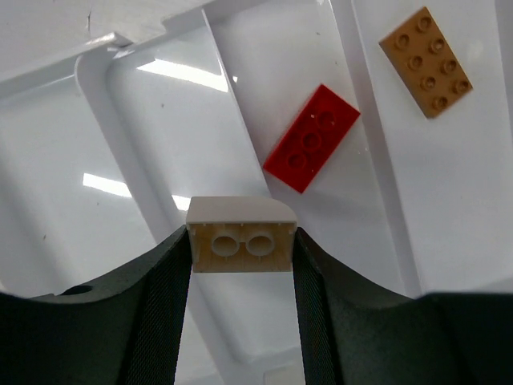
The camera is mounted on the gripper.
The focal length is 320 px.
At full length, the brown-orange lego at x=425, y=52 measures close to 6.3 centimetres.
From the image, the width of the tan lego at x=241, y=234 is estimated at 4.5 centimetres.
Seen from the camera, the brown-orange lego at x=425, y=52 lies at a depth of 19.8 centimetres.
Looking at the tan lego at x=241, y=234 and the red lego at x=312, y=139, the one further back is the red lego.
